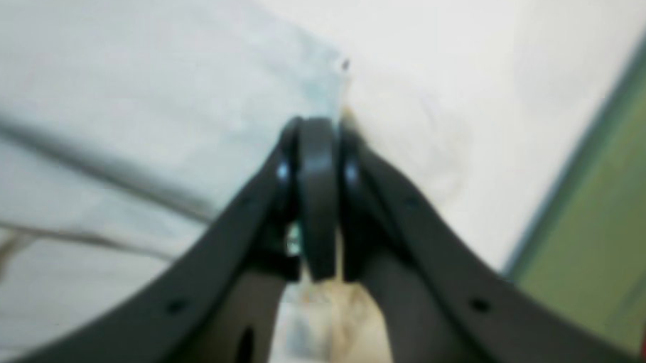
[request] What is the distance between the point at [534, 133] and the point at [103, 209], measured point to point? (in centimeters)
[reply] 23.9 cm.
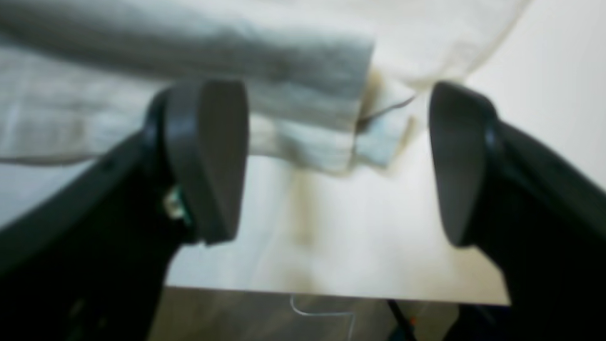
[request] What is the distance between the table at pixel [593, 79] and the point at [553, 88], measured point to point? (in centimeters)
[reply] 2.5 cm.
